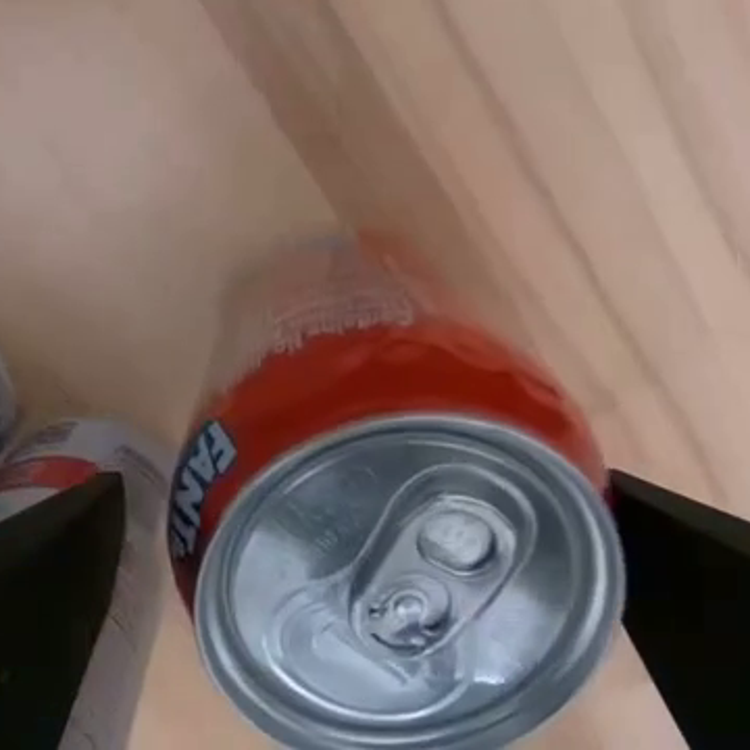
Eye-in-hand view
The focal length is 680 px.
> From which side of the photo should a sideways-moving cover start so that the white can located at x=76, y=448 stays visible longer than the orange aluminium can located at x=394, y=540, left or right?
right
> Suppose the camera faces due south. Is the orange aluminium can located at x=394, y=540 on the east or west side of the white can located at x=76, y=448?
west
